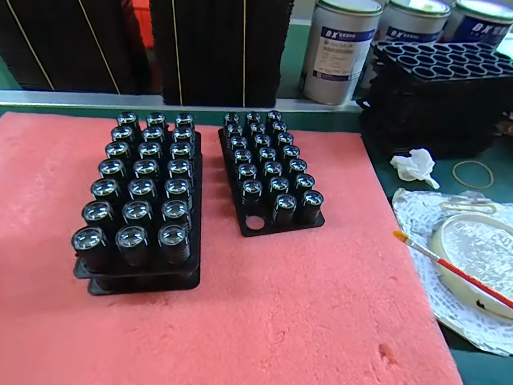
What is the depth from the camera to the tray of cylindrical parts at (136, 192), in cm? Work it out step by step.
Edge pixels: (131, 112), (131, 293)
Real size across the view ≈ 18.8 cm
Size in the image = 293 - 112 = 181 px
Focal length ≈ 290 px
Depth = focal length · real size / size in the image = 290 · 18.8 / 181 = 30.1 cm
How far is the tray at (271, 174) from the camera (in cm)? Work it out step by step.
Edge pixels: (257, 112), (286, 231)
Real size across the view ≈ 15.9 cm
Size in the image = √((286 - 257)² + (231 - 112)²) = 122 px
Depth = focal length · real size / size in the image = 290 · 15.9 / 122 = 37.8 cm
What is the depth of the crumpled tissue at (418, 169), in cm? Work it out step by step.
Edge pixels: (390, 163), (435, 163)
Real size across the view ≈ 6.4 cm
Size in the image = 435 - 390 = 45 px
Depth = focal length · real size / size in the image = 290 · 6.4 / 45 = 41.2 cm
